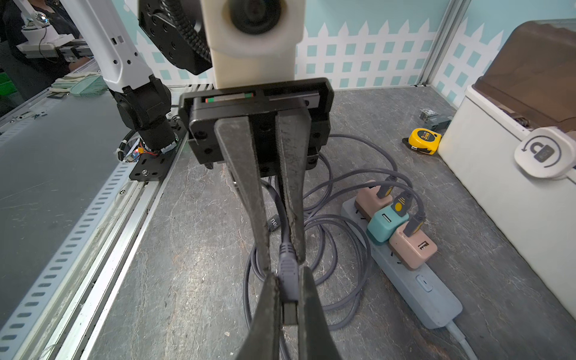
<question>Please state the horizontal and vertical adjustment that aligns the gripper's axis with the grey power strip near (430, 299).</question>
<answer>0.172 m to the right, 0.140 m down.</answer>
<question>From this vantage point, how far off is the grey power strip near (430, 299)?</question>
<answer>0.237 m.</answer>
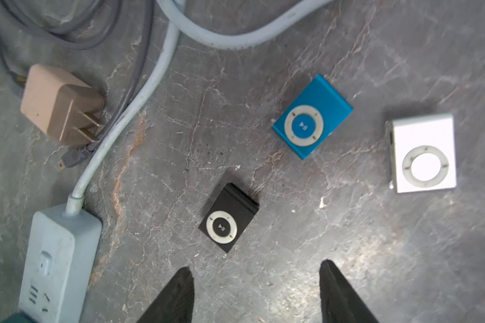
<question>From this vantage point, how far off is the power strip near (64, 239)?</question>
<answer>0.170 m.</answer>
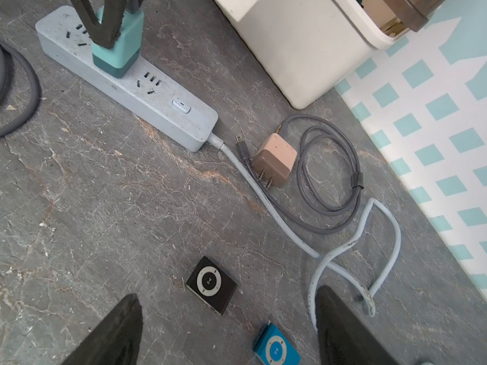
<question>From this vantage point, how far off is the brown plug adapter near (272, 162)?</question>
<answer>0.268 m.</answer>
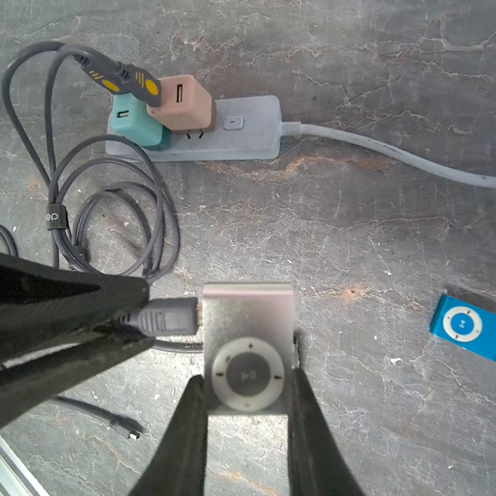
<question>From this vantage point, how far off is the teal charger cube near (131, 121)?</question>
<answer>0.214 m.</answer>
